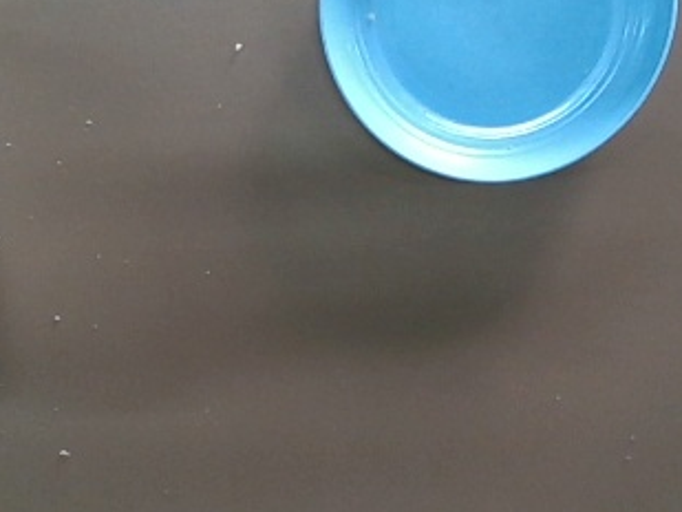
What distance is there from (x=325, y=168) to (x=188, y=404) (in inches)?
7.44

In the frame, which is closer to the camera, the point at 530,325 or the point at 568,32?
the point at 568,32

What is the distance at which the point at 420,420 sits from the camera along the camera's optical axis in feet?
1.905

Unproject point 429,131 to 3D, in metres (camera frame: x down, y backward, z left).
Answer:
(-0.074, -0.504, -0.052)

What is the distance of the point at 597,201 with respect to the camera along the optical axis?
20.77 inches

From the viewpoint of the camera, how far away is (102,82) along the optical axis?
0.515 m

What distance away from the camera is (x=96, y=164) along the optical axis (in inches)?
20.93

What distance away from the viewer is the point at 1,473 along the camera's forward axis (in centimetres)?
60.6

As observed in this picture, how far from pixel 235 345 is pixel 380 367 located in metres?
0.097

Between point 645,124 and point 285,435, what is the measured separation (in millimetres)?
310

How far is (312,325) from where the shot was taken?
0.561 metres

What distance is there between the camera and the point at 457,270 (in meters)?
0.546

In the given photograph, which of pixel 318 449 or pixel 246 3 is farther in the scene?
pixel 318 449

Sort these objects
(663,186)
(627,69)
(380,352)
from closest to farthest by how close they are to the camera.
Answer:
(627,69) < (663,186) < (380,352)

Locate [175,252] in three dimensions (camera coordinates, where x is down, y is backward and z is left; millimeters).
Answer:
(-2, -548, 105)

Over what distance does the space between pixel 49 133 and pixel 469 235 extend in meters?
0.267

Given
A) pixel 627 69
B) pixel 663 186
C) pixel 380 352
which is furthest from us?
pixel 380 352

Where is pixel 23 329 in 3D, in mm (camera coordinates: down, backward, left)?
(49, -569, 210)

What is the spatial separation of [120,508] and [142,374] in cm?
10.9

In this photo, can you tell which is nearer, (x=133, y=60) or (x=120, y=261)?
(x=133, y=60)

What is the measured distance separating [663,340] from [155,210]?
0.338 metres

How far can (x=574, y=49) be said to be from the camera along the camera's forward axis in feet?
1.607

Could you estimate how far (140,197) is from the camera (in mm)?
538
